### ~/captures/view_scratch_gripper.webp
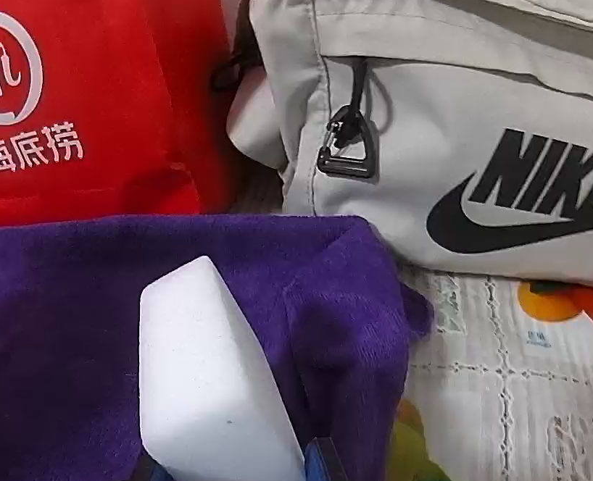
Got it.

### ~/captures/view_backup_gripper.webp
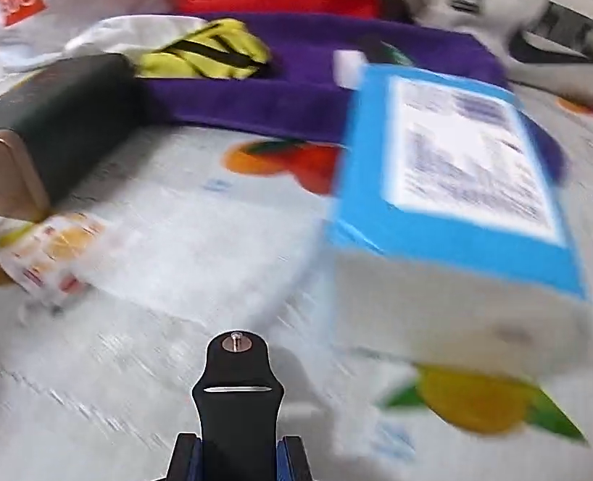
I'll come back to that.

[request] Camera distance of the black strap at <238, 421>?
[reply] Seen from the camera, the black strap at <238, 421> lies at a depth of 4.0 in.
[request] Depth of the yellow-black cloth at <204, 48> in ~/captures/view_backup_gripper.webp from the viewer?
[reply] The estimated depth of the yellow-black cloth at <204, 48> in ~/captures/view_backup_gripper.webp from the camera is 13.6 in.
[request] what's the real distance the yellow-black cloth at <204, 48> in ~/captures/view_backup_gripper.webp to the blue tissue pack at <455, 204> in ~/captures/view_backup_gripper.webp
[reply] Going straight from the yellow-black cloth at <204, 48> in ~/captures/view_backup_gripper.webp to the blue tissue pack at <455, 204> in ~/captures/view_backup_gripper.webp covers 11.0 in.
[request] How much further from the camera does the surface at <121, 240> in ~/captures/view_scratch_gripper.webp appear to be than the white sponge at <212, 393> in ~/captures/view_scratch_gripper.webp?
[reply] From the camera, the surface at <121, 240> in ~/captures/view_scratch_gripper.webp is more distant than the white sponge at <212, 393> in ~/captures/view_scratch_gripper.webp by 7.2 in.
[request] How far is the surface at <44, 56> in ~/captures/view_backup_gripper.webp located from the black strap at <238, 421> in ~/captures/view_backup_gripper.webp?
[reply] The distance of the surface at <44, 56> in ~/captures/view_backup_gripper.webp from the black strap at <238, 421> in ~/captures/view_backup_gripper.webp is about 22.2 in.
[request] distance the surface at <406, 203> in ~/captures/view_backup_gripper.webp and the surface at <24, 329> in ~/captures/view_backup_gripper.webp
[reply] Straight-line distance, the surface at <406, 203> in ~/captures/view_backup_gripper.webp to the surface at <24, 329> in ~/captures/view_backup_gripper.webp: 6.8 in.
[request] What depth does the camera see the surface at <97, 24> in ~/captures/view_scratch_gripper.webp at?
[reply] Measured from the camera, the surface at <97, 24> in ~/captures/view_scratch_gripper.webp is 8.2 in away.
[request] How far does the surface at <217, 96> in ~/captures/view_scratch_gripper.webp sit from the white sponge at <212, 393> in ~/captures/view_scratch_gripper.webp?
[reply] The straight-line distance between the white sponge at <212, 393> in ~/captures/view_scratch_gripper.webp and the surface at <217, 96> in ~/captures/view_scratch_gripper.webp is 9.6 in.
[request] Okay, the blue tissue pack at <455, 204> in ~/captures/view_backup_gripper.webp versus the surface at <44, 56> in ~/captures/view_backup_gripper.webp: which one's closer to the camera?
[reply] When the blue tissue pack at <455, 204> in ~/captures/view_backup_gripper.webp and the surface at <44, 56> in ~/captures/view_backup_gripper.webp are compared by distance to the camera, the closer is the blue tissue pack at <455, 204> in ~/captures/view_backup_gripper.webp.
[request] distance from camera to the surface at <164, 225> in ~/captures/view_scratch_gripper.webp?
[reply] The estimated depth of the surface at <164, 225> in ~/captures/view_scratch_gripper.webp from the camera is 10.5 in.
